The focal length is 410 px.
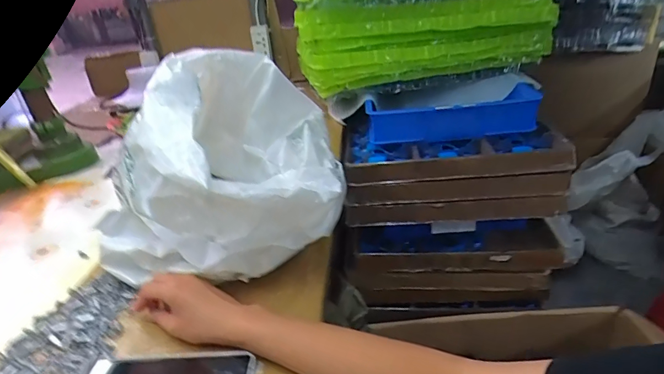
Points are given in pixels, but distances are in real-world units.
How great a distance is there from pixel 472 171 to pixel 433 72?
0.993 feet

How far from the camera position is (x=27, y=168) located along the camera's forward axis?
833 mm

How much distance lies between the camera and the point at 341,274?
0.987m

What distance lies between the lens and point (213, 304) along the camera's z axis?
421 mm

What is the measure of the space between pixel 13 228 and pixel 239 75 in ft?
1.527

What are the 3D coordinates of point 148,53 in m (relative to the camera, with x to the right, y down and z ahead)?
(-0.581, -0.421, 1.298)

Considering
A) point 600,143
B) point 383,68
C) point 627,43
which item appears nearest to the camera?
point 383,68

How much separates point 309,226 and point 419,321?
56.0 centimetres

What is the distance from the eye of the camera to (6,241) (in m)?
0.642

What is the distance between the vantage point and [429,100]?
3.506 feet

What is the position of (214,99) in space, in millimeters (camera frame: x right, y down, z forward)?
(-178, -133, 621)

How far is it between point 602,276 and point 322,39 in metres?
1.408

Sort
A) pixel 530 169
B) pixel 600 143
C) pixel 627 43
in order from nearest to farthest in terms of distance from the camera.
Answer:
pixel 530 169 < pixel 627 43 < pixel 600 143

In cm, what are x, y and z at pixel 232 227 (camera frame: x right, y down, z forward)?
(-11.5, 4.7, 47.7)

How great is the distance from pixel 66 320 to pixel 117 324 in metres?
0.062

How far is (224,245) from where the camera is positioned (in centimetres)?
46.4

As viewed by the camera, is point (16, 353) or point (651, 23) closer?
point (16, 353)

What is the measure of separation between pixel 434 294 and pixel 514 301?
185mm

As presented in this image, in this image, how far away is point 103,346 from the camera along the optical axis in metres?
0.431

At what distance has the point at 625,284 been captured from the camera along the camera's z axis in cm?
155.8

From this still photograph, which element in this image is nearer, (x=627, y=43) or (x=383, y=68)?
(x=383, y=68)

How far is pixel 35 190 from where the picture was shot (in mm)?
777

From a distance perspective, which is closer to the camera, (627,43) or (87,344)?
(87,344)
